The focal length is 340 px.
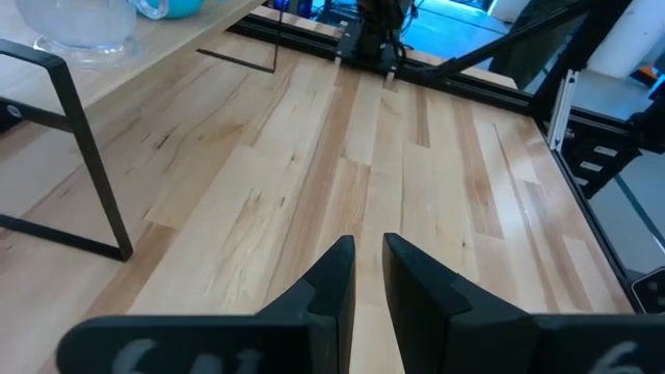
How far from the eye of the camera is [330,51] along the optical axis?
66.1 centimetres

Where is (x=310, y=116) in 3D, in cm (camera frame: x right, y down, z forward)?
(-3.9, -11.1, 50.8)

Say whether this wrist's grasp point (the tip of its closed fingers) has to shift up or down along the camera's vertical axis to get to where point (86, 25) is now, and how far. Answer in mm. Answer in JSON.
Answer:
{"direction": "up", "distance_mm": 121}

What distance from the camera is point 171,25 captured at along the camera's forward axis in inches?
11.73

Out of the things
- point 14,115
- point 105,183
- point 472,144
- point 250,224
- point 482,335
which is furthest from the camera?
point 472,144

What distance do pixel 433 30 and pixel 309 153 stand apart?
140.87 inches

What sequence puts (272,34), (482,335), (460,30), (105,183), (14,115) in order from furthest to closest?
(460,30), (272,34), (105,183), (14,115), (482,335)

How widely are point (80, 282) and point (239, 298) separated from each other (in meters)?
0.125

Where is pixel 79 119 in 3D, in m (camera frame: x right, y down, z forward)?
(-0.147, -0.041, 0.191)

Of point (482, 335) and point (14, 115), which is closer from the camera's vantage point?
point (482, 335)

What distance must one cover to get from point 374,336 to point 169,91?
0.422 m

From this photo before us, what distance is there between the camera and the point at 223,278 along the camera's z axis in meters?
0.296

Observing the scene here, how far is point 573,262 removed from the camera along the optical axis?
1.346 feet

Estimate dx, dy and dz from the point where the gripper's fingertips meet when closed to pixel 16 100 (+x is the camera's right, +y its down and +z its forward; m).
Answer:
(-0.191, -0.070, 0.079)

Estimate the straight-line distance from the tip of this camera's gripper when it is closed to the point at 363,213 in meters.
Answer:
0.283

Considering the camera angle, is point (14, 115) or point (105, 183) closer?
point (14, 115)

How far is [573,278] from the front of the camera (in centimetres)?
39.0

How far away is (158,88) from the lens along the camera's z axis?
1.554 ft

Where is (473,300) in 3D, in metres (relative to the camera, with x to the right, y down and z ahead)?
(0.026, 0.021, 0.063)

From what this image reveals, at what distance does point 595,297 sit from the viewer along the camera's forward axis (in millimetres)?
377

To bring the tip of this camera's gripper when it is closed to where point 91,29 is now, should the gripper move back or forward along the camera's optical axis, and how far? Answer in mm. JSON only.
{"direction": "forward", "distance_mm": 99}

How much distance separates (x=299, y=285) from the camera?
0.231ft

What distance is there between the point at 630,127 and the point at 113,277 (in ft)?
3.027

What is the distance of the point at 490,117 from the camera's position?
2.117 ft

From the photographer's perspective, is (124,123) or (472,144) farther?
(472,144)

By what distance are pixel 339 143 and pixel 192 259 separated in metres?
0.254

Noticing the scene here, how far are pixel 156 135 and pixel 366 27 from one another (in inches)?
16.51
